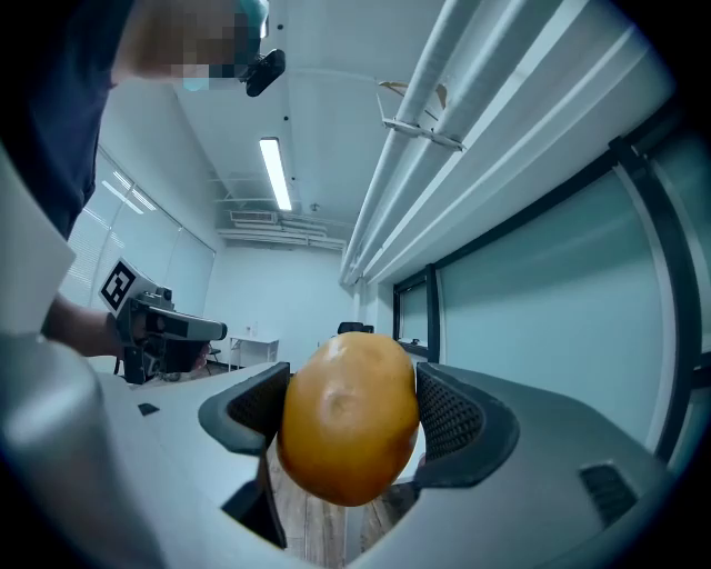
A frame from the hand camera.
Given the point at (441, 309) and the point at (388, 182), return the one farther from the camera.
Farther: the point at (441, 309)

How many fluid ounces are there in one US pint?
16 fluid ounces

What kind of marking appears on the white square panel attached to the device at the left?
A black-and-white fiducial marker

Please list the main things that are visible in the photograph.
Gripper jaws, orange-yellow round object, person, handheld device, ceiling pipes, ceiling light, windows, white table

Depth estimate for the food seen at (348, 418), please. In m, please.
Somewhere near 0.06 metres.

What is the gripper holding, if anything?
A rounded, orange-yellow fruit-like object

Quick one: depth of the point at (288, 311)? In m, please.
Depth: 3.33 metres.

